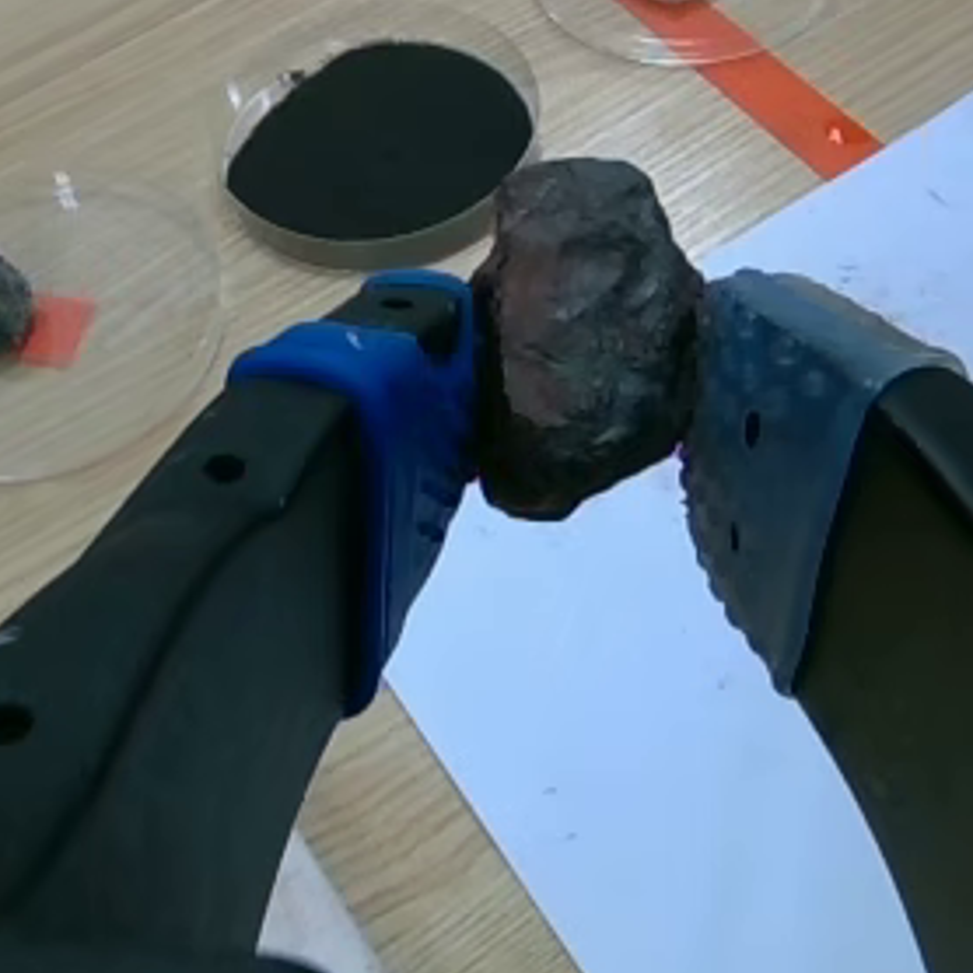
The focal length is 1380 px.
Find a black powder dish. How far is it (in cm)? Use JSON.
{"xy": [372, 148], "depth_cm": 36.9}
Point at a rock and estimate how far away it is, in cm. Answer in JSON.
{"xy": [593, 299], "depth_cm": 13.7}
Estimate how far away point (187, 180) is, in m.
0.374
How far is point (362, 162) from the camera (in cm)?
36.6
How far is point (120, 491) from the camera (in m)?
0.317
